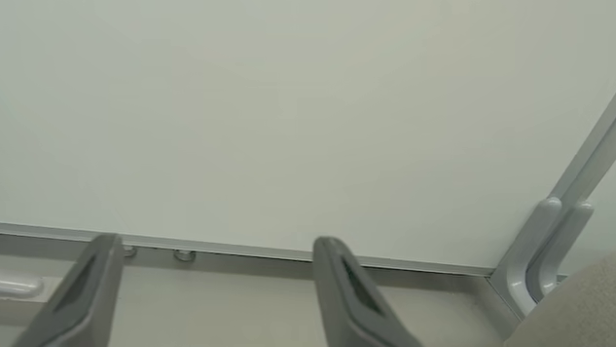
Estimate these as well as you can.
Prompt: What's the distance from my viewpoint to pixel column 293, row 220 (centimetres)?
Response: It's about 74.8 cm away.

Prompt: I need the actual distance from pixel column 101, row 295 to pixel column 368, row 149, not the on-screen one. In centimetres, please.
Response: It comes to 65.3 cm.

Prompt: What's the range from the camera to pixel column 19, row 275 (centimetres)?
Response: Somewhere near 53.6 cm.

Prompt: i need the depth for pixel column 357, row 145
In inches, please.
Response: Estimated at 27.9 in.

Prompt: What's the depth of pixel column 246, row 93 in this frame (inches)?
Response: Pixel column 246, row 93 sits about 24.5 in away.

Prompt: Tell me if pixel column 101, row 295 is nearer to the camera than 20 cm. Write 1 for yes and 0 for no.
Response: 1

